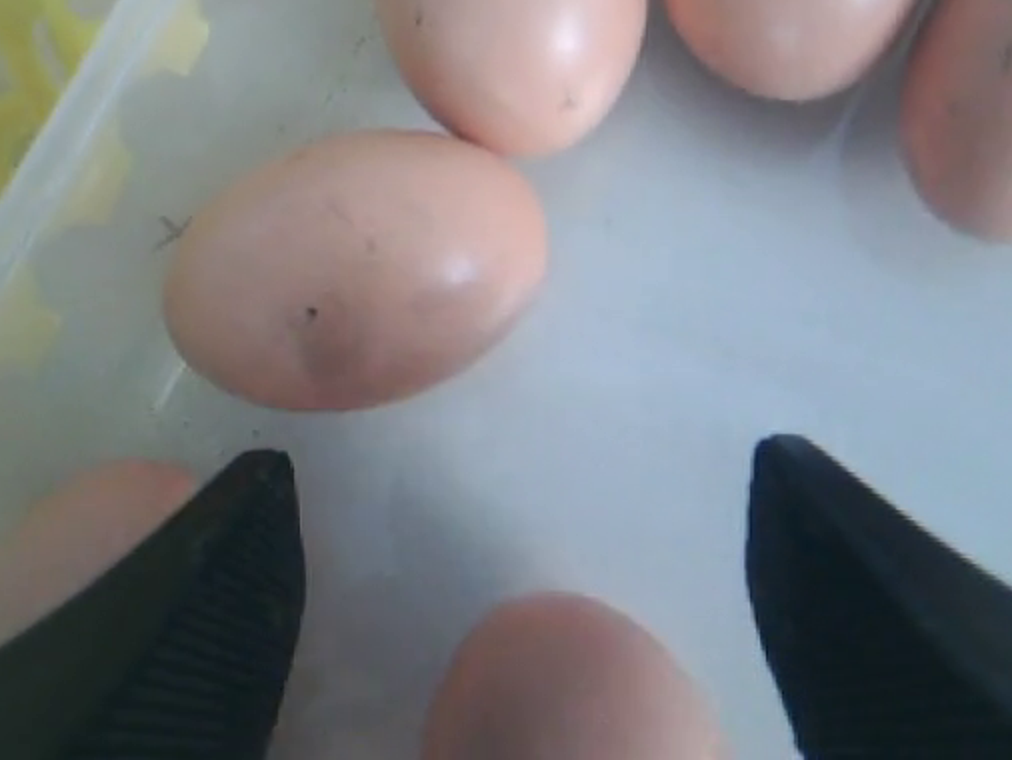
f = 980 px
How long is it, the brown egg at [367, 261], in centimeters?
5.7 centimeters.
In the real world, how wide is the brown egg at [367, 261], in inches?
Looks like 1.5 inches.
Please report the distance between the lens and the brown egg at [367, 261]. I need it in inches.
It's 5.3 inches away.
